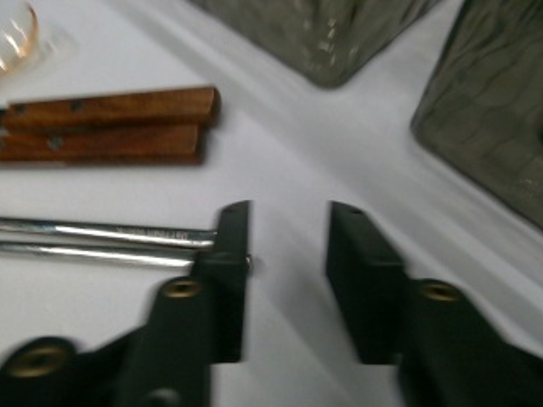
(1) How much is the distance from the surface at column 301, row 248 to the surface at column 521, row 51, in inches?
Solution: 3.2 inches
(2) Identify whichever of the surface at column 170, row 51 and the surface at column 114, row 156 lies farther from the camera.
Solution: the surface at column 170, row 51
(3) Depth of the surface at column 301, row 248 from the viewer, in inches?
Solution: 5.0 inches
(4) Give me the depth of the surface at column 521, row 51. Measure in inches.
Solution: 3.6 inches
(5) Seen from the camera, which is farther off, the surface at column 326, row 260 or the surface at column 358, row 182?
Solution: the surface at column 358, row 182
(6) Camera-to-surface at column 413, row 258 range, in inches?
Solution: 4.9 inches
(7) Estimate, in the real 3D scene, the distance from the surface at column 326, row 260 to the surface at column 413, row 258. Measure in inches.
Solution: 1.6 inches
